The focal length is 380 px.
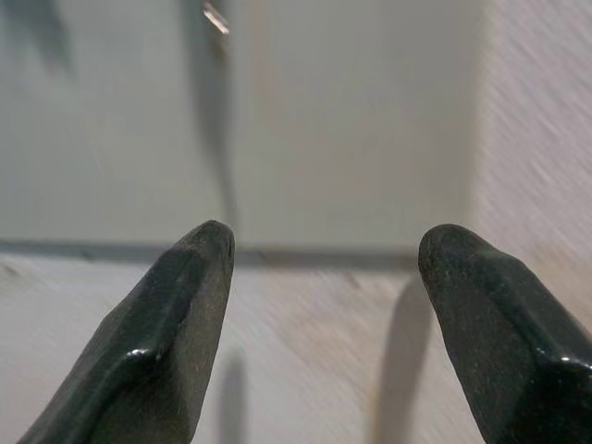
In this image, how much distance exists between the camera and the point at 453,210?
10.3 cm

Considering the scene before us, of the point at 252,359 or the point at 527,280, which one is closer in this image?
the point at 527,280

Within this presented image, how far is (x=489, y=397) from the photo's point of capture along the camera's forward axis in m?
0.067

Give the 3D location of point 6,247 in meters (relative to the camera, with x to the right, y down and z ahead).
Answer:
(-0.133, 0.015, 0.169)

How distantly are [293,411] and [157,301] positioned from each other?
0.123 metres

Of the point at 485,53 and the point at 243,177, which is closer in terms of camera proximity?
the point at 485,53

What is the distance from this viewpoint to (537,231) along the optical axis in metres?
0.102

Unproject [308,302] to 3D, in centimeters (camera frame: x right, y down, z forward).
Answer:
(0.4, 3.1, 13.4)

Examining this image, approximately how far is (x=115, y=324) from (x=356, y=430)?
0.130 metres

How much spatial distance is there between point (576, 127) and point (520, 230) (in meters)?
0.029

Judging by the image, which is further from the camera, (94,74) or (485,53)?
(94,74)

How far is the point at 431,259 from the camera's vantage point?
0.327 feet

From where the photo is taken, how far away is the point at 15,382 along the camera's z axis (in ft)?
0.718

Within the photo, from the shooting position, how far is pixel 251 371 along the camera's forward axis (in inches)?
6.27

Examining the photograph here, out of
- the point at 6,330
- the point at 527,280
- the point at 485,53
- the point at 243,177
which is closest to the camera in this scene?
the point at 527,280

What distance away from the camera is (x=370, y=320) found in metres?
0.129

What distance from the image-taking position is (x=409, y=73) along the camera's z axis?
0.093 metres

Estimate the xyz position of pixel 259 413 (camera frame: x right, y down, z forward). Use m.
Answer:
(-0.017, 0.091, 0.169)

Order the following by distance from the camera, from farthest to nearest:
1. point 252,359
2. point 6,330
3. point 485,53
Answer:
1. point 6,330
2. point 252,359
3. point 485,53

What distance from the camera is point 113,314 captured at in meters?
0.064

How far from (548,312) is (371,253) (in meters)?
0.058

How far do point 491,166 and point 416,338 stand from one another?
2.45 inches

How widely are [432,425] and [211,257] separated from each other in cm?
11.7
